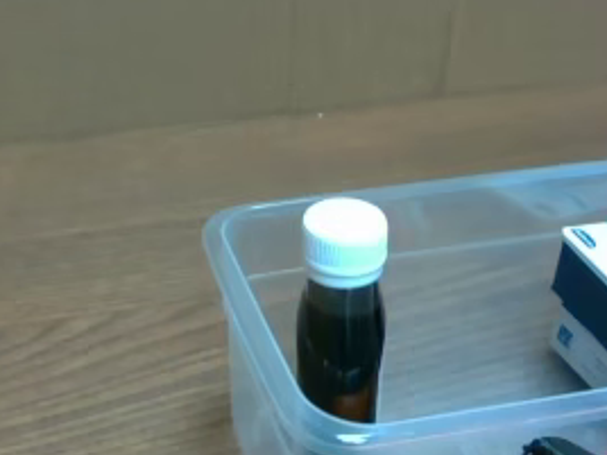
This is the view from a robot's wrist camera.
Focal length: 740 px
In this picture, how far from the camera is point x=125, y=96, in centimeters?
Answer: 59.2 cm
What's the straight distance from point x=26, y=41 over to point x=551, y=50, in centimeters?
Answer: 46.9 cm
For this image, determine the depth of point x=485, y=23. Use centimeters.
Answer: 67.8 cm
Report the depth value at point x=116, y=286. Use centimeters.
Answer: 41.8 cm
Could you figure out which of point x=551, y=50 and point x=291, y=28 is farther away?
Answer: Point x=551, y=50
